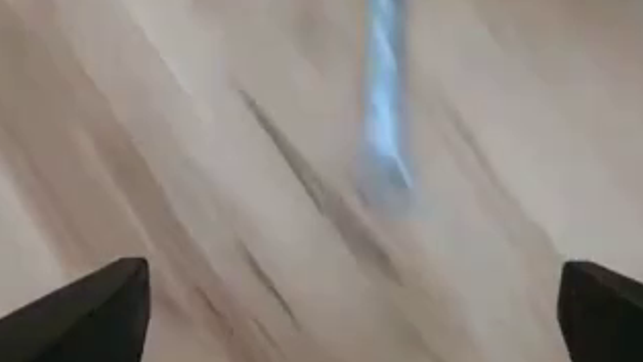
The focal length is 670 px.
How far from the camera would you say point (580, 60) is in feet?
0.92

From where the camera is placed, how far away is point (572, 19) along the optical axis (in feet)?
0.93

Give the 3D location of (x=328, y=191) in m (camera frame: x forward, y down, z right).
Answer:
(0.272, 0.004, 0.003)

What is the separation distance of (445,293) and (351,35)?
0.372ft

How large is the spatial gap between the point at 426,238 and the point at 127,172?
0.13 m

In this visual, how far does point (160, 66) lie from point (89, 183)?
0.189ft

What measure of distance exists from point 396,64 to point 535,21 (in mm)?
62

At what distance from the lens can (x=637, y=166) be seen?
0.898 ft

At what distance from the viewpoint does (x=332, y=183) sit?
0.27m

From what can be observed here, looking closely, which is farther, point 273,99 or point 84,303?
point 273,99

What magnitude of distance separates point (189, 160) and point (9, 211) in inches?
3.08

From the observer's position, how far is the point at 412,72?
27.8 cm

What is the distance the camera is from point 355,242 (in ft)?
0.88

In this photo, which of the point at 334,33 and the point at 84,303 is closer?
the point at 84,303

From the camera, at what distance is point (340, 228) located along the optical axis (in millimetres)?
270

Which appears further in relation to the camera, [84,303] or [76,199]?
[76,199]

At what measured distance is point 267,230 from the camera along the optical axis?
270 mm

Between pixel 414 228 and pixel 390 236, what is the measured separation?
11 mm

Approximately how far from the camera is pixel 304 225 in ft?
0.89

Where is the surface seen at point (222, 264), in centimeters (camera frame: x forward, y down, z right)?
(26.8, 3.4, -4.1)

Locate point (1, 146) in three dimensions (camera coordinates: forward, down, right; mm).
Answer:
(274, -15, -136)
